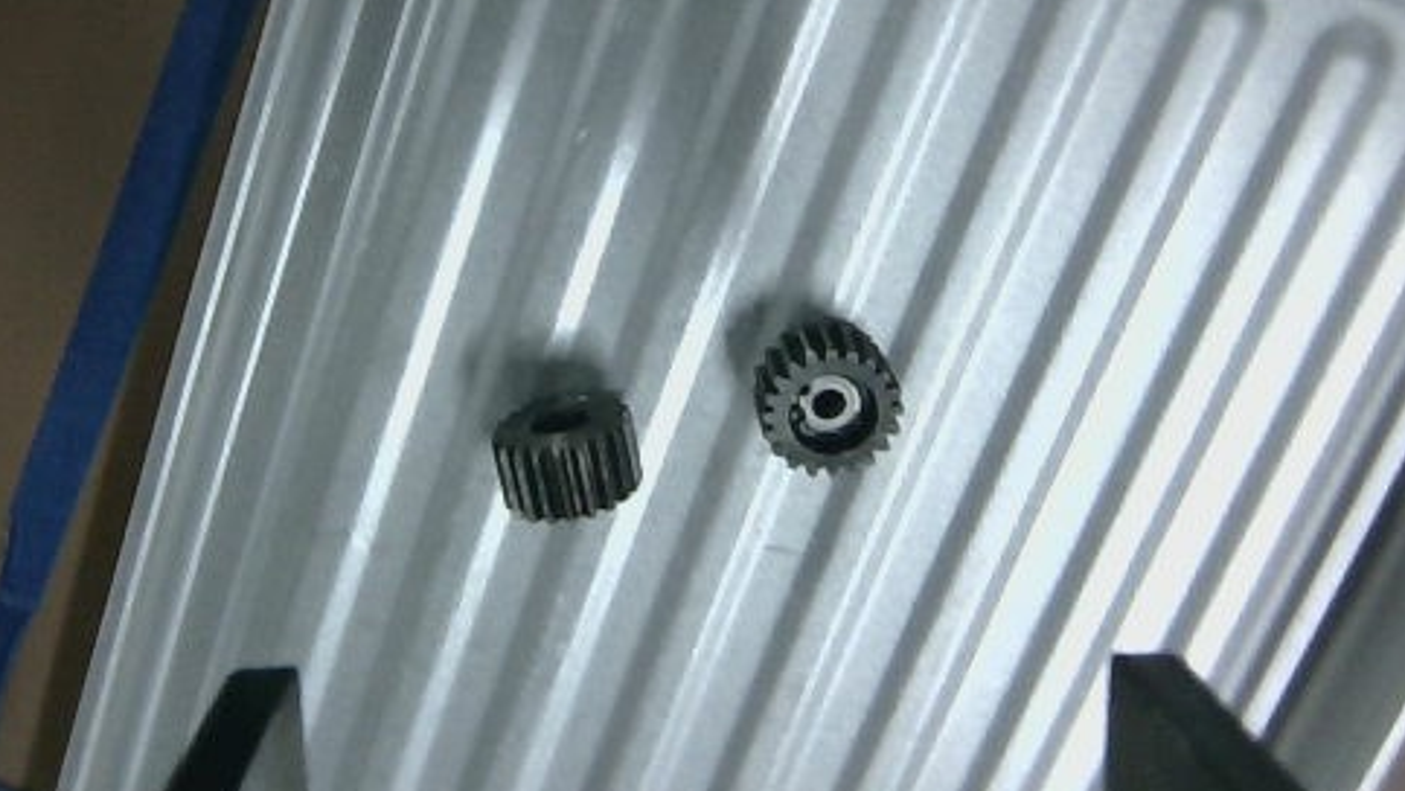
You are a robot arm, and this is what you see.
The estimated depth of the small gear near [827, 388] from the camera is 206 mm.
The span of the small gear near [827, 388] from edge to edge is 21 mm.
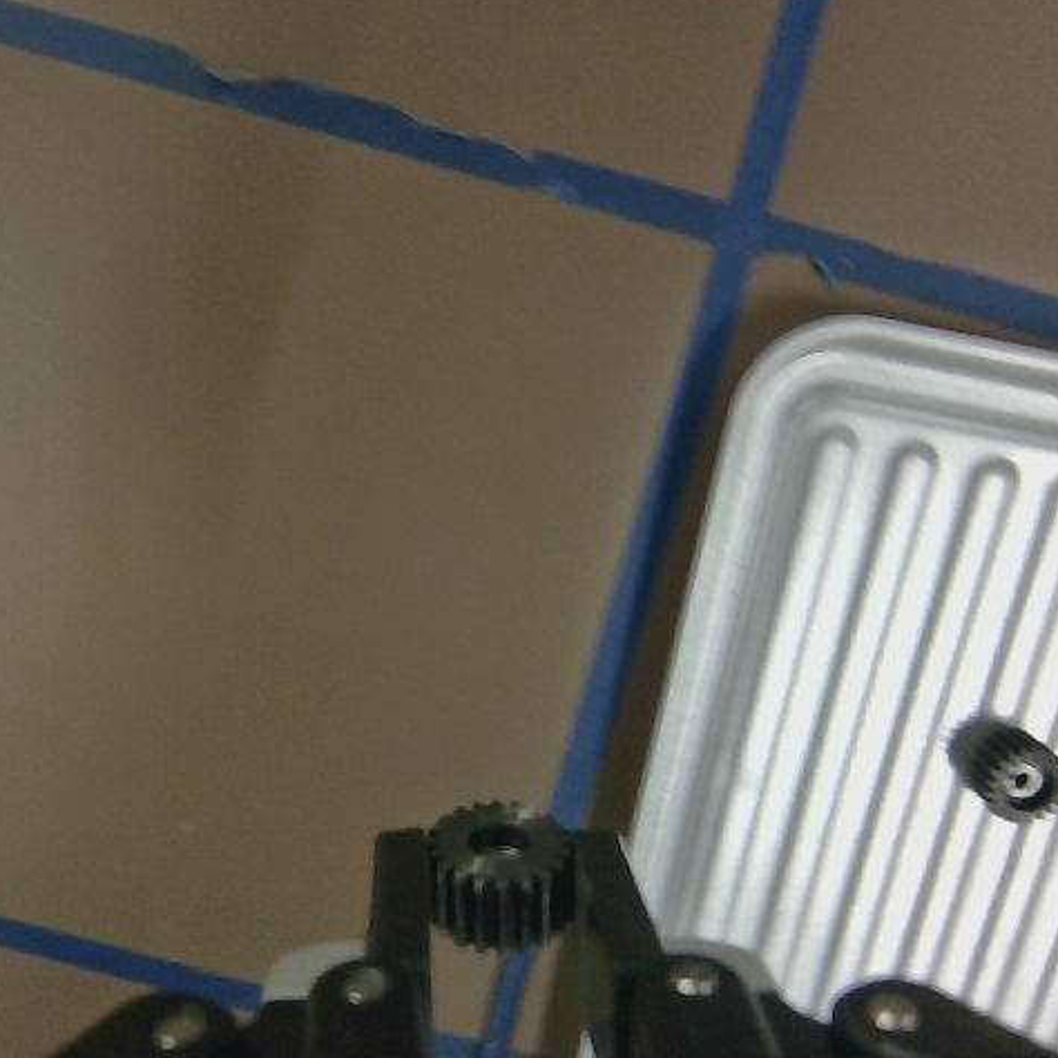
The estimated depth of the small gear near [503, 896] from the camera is 138 mm.
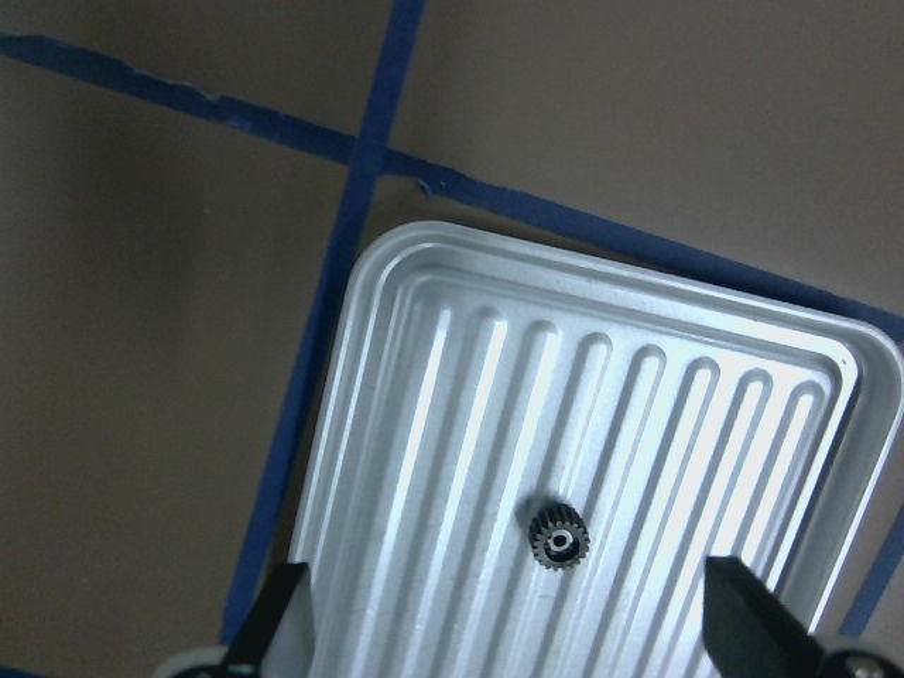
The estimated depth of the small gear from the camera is 244 mm.
